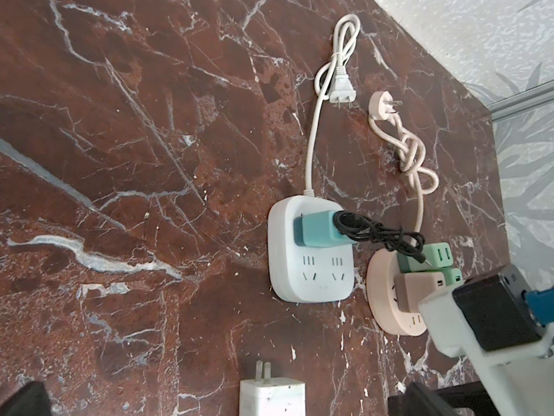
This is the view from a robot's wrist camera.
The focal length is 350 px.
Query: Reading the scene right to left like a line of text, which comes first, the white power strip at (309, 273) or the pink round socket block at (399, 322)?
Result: the pink round socket block
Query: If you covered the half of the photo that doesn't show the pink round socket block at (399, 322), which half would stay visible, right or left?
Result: right
